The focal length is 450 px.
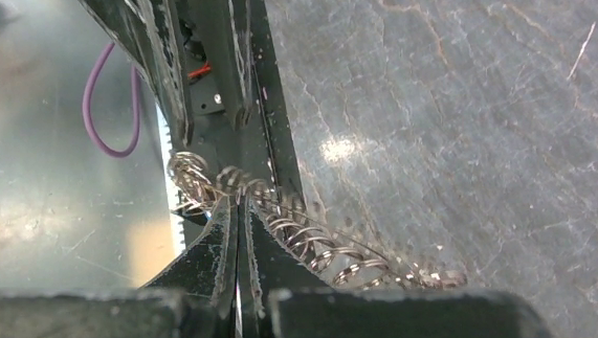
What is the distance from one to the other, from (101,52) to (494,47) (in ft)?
1.56

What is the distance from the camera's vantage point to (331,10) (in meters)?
0.54

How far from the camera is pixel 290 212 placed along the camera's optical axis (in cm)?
49.9

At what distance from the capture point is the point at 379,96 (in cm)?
51.4

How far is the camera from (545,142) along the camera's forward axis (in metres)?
0.48

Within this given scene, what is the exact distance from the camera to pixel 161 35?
0.12m

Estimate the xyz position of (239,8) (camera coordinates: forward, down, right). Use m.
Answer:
(0.130, -0.047, -0.018)

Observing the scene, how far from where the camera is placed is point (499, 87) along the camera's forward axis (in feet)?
1.64

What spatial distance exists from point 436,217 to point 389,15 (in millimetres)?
235

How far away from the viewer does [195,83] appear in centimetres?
53.1

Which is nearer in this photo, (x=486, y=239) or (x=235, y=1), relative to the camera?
(x=235, y=1)

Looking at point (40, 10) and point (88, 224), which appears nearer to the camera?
point (88, 224)

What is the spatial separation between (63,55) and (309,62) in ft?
1.10

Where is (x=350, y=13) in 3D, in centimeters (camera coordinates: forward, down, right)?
(53.7, -18.4, 5.9)

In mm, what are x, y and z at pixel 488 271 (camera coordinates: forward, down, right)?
(468, 100, 183)

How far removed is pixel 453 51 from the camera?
51.3 centimetres

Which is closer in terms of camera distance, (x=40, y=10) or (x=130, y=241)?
(x=130, y=241)

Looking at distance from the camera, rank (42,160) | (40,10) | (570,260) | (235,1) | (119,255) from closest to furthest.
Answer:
(235,1) < (570,260) < (119,255) < (42,160) < (40,10)

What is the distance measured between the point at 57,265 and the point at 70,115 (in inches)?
7.51

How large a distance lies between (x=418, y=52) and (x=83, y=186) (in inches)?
16.86

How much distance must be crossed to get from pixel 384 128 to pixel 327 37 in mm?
129

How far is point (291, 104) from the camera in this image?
0.53m

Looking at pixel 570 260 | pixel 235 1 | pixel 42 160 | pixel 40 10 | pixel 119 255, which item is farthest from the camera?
pixel 40 10
